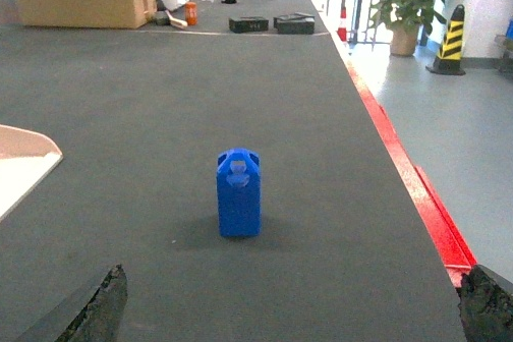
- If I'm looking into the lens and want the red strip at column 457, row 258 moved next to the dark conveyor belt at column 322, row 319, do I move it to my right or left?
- Right
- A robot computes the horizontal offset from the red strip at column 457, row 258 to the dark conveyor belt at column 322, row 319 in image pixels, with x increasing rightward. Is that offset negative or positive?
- Negative
